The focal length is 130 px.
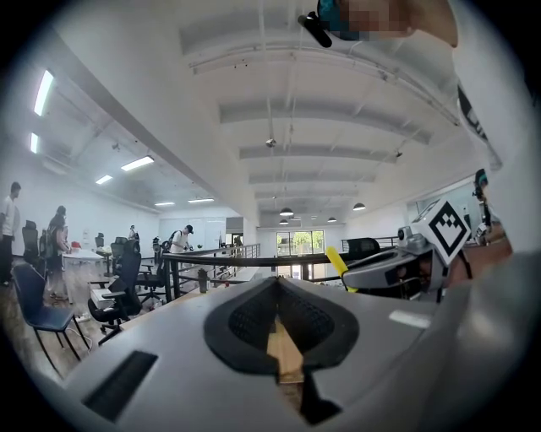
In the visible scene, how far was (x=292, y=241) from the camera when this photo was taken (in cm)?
662.1

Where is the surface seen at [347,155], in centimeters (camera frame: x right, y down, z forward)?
(235.5, -183.2, 345.8)

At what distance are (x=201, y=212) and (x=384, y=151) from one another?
762.7 centimetres

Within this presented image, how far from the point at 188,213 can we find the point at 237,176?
3467 millimetres

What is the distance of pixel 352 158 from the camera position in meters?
3.452

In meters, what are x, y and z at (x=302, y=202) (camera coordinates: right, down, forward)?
(1.591, -0.620, 6.571)

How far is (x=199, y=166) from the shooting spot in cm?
179.9

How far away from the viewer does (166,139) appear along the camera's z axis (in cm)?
105.1

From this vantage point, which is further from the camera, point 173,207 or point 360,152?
point 173,207

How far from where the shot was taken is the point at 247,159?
3.913 meters

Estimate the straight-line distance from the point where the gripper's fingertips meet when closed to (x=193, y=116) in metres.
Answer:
2.303

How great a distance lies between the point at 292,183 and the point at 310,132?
8.177 ft

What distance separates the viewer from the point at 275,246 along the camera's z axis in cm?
660.1

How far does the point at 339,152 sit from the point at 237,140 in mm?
3044

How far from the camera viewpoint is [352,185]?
515.0cm

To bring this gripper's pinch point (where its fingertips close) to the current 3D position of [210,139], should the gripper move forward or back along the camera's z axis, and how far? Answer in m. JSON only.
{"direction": "forward", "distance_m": 1.907}

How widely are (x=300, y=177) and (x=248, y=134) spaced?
105.79 inches

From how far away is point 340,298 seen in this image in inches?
2.41

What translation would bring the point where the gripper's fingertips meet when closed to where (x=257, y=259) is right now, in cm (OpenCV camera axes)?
(-14.8, 38.8, 106.9)

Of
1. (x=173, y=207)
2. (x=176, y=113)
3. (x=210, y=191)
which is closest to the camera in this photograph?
(x=176, y=113)

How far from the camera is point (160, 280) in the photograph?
65.83 inches

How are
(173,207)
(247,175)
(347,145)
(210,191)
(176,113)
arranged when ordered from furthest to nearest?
(173,207)
(247,175)
(347,145)
(210,191)
(176,113)

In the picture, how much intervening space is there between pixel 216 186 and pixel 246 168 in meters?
2.230

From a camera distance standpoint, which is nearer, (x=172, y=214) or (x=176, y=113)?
(x=176, y=113)

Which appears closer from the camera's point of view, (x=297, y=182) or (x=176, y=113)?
(x=176, y=113)

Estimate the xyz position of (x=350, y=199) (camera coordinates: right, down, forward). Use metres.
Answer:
(4.318, -0.788, 6.348)

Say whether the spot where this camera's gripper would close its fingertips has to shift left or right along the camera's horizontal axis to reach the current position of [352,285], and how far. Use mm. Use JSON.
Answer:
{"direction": "right", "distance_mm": 107}
